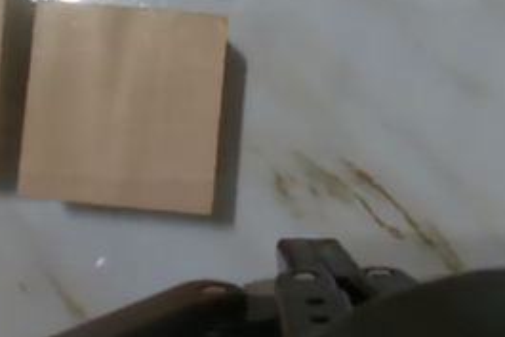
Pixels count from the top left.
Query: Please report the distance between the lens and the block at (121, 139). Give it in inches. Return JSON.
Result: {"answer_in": 10.1}
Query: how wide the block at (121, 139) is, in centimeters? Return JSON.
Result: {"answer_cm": 5.7}
